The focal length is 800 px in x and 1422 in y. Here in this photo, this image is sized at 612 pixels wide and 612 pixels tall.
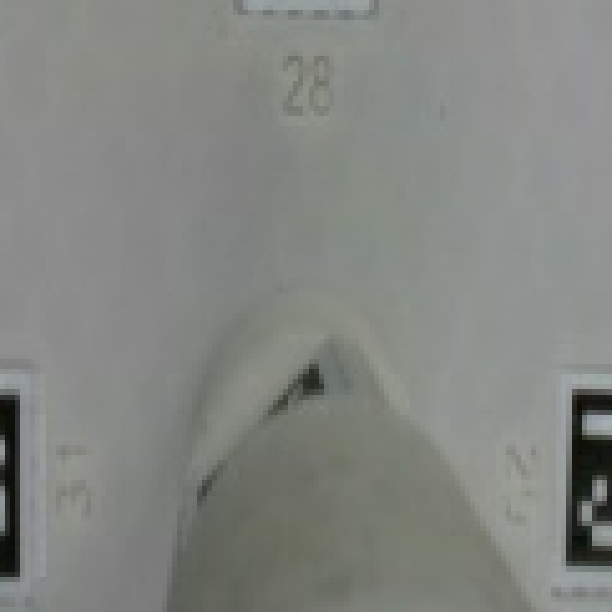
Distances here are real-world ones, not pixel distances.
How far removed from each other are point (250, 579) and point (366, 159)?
0.09 meters

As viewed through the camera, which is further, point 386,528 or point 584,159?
point 584,159

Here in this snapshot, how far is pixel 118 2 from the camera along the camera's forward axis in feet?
0.48

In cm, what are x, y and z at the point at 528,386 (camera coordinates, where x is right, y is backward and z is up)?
(4.4, -15.5, -0.9)

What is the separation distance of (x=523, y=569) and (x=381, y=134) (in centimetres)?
5.6

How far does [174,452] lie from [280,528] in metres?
0.08

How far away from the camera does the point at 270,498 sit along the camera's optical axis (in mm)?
79

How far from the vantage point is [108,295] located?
0.15 meters

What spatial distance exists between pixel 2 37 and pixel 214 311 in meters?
0.05

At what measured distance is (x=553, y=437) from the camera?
6.15 inches

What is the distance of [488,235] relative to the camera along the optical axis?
15.3cm

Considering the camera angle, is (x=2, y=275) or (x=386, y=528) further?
(x=2, y=275)

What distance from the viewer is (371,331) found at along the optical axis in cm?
15.4

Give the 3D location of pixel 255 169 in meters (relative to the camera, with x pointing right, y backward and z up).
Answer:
(-0.009, -0.150, 0.014)

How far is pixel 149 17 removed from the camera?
0.482ft

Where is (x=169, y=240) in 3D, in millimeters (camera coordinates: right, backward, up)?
(-25, -150, 7)

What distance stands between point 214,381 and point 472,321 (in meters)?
0.05

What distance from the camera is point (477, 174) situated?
0.15 metres

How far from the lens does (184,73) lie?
0.486ft

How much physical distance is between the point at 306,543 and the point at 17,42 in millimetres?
100
